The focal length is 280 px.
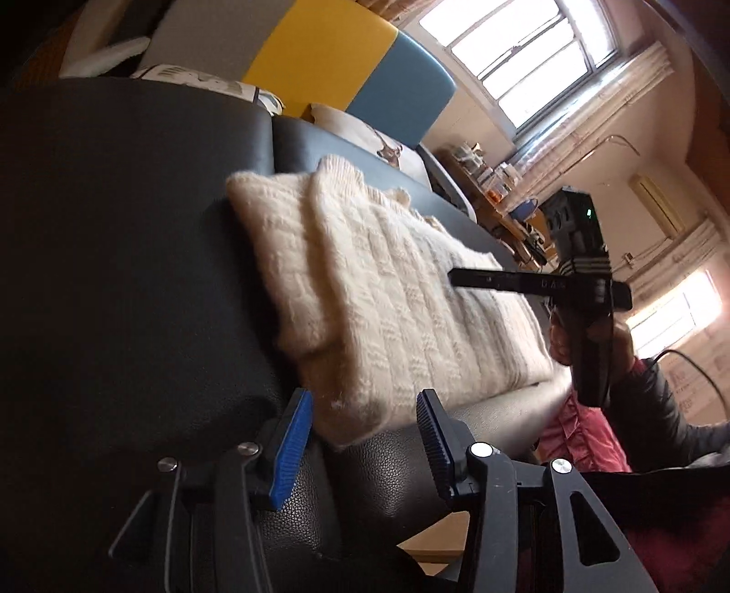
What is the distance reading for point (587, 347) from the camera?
22.8cm

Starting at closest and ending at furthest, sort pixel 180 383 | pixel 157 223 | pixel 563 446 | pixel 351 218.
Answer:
pixel 180 383 < pixel 157 223 < pixel 351 218 < pixel 563 446

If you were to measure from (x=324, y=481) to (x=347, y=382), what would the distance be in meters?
0.06

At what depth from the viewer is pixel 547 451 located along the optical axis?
0.88 metres

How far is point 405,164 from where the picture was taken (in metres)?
0.87

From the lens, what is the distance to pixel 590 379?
0.23 m

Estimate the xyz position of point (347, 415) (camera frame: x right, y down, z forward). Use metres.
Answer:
(-0.009, 0.049, 0.133)

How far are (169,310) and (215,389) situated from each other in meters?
0.05

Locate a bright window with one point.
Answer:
(524,49)

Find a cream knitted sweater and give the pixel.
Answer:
(365, 292)

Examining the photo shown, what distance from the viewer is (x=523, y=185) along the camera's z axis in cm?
145.5

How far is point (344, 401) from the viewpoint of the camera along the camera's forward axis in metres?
0.13

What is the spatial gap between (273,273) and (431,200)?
0.49m

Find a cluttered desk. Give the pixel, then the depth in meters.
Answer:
(497, 192), 1.338 meters

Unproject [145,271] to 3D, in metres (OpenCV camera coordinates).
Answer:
(-0.130, -0.027, 0.127)

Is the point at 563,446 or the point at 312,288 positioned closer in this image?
the point at 312,288

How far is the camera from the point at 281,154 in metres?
0.29

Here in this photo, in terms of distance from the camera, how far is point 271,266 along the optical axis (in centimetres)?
14.6

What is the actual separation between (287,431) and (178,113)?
14.79 inches

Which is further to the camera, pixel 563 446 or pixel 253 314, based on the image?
pixel 563 446
